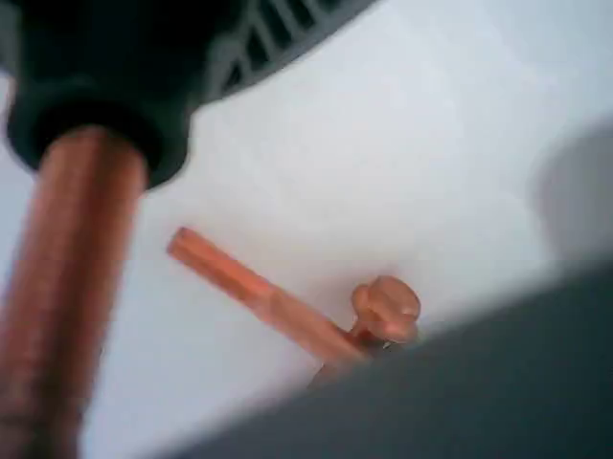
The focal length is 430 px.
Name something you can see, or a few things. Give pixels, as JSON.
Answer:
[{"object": "copper shank", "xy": [57, 288]}, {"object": "loose bolt", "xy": [288, 306]}, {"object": "black sleeve", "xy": [97, 106]}]

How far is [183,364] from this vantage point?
205mm

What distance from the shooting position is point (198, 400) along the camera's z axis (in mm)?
196

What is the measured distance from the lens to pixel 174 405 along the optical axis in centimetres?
19.5
